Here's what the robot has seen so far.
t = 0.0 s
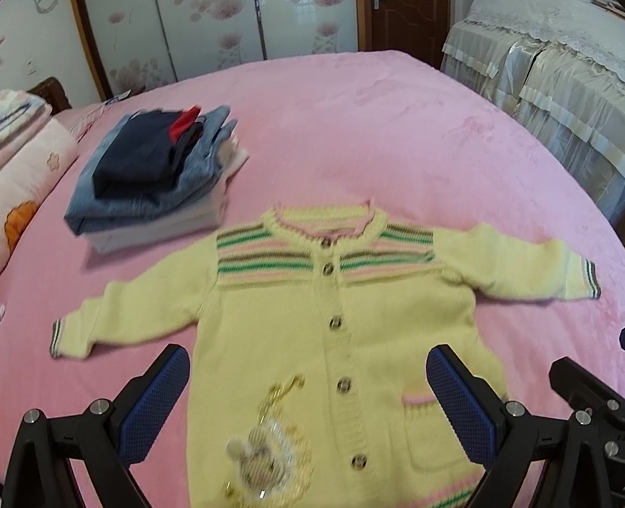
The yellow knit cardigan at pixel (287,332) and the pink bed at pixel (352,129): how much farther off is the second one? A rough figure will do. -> 0.29 m
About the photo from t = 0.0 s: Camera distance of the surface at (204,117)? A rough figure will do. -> 0.44 m
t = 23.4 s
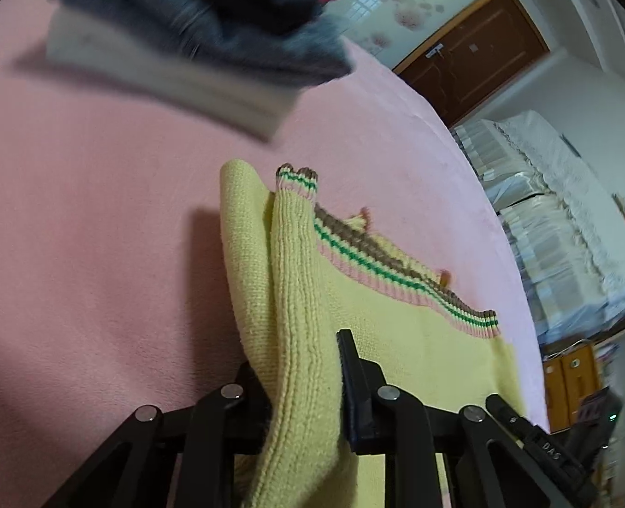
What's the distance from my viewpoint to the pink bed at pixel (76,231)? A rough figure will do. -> 0.09 m
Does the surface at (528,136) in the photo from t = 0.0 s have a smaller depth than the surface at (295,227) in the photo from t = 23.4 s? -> Nope
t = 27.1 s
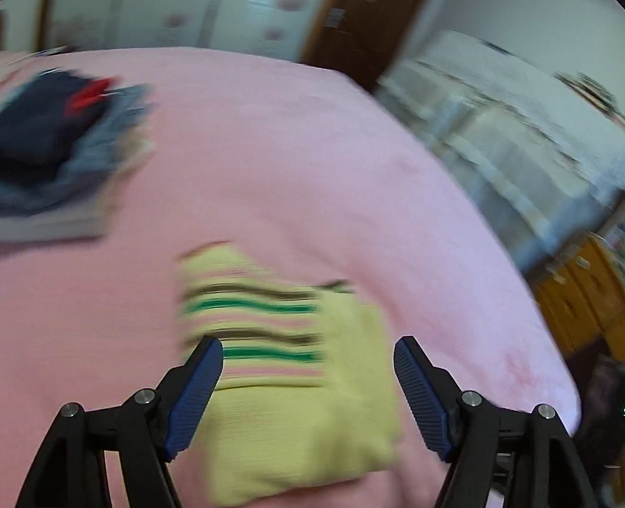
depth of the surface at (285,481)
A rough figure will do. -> 0.14 m
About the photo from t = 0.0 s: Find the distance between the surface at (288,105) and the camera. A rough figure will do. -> 0.71 m
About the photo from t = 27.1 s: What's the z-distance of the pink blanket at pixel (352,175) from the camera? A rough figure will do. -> 0.52 m
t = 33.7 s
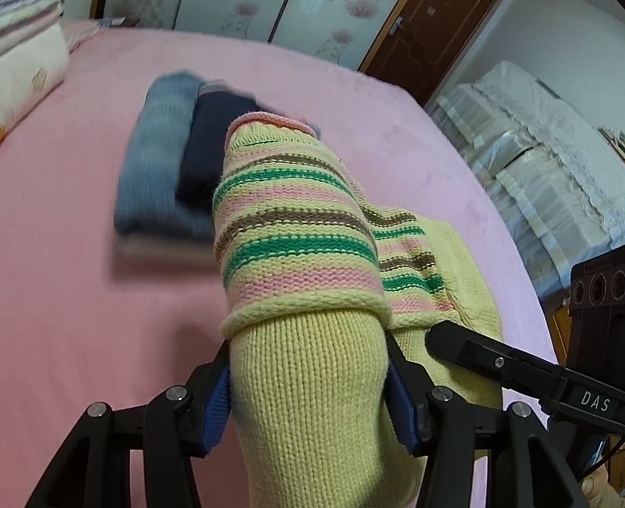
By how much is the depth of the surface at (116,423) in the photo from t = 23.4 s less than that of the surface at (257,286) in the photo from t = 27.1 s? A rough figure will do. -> 0.17 m
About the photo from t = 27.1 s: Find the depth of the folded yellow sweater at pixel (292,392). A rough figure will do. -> 0.18 m
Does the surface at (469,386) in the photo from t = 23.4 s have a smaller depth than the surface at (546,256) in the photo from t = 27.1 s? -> Yep
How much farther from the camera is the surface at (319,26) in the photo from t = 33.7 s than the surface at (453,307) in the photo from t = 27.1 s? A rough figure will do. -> 1.13 m
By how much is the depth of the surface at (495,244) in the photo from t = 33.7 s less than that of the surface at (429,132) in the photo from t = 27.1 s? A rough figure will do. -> 0.61 m
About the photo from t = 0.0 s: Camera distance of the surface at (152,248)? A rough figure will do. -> 0.39 m
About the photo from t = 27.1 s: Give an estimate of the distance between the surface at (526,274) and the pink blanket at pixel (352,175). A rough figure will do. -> 1.03 m
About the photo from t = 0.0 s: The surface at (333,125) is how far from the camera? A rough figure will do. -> 0.59 m
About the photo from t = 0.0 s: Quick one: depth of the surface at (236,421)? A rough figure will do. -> 0.22 m
